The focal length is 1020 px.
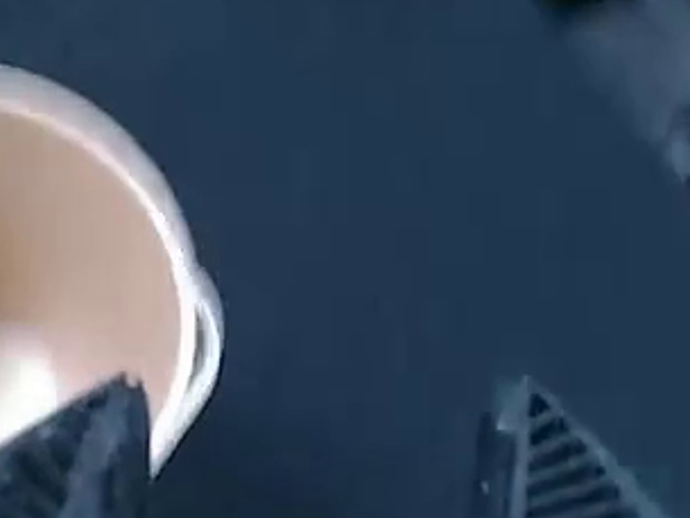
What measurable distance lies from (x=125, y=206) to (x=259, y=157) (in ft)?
0.66

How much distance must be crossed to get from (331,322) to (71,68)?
0.14m

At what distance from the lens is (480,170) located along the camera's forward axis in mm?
439

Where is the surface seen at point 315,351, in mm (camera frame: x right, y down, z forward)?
(-11, 34, 381)

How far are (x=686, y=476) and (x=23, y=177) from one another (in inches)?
13.07

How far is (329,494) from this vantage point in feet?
1.21

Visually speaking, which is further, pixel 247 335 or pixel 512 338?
pixel 512 338

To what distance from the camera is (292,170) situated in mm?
398

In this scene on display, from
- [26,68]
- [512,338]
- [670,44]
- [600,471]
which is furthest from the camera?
[670,44]

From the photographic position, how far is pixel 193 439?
35.1 centimetres

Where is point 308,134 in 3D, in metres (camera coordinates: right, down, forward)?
(-0.014, -0.049, 0.406)

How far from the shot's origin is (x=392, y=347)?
39.6cm

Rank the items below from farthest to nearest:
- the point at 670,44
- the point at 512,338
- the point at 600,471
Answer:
1. the point at 670,44
2. the point at 512,338
3. the point at 600,471

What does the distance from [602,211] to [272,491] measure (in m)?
0.20

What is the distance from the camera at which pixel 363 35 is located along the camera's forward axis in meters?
0.43

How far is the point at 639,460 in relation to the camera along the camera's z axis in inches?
17.05

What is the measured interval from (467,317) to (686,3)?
131.7cm

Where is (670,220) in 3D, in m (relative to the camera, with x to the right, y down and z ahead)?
(0.144, -0.017, 0.479)

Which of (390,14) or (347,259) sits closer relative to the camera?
(347,259)

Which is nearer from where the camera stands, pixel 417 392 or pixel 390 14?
pixel 417 392

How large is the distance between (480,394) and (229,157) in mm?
134

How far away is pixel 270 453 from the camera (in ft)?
1.19

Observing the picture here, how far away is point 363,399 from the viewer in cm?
38.5
